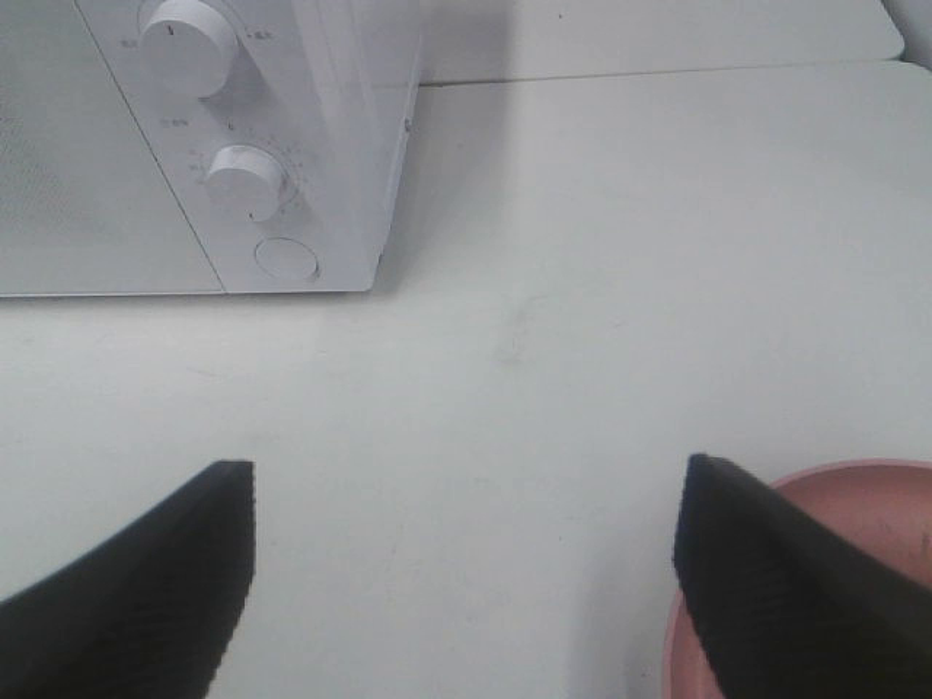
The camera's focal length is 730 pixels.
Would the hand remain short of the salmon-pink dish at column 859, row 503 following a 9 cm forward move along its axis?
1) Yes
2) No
1)
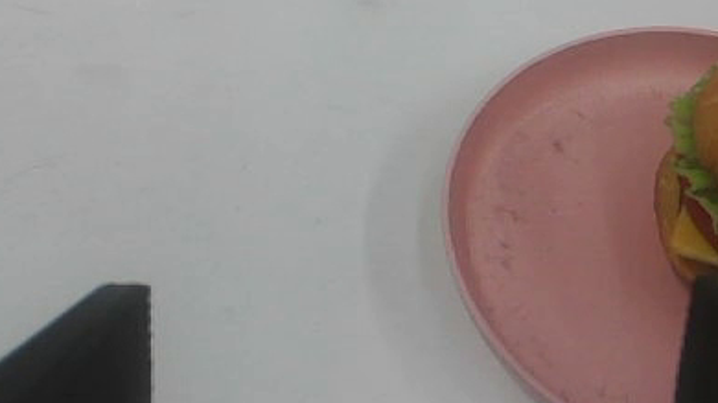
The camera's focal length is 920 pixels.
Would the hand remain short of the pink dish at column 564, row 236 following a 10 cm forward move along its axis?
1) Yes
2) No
1)
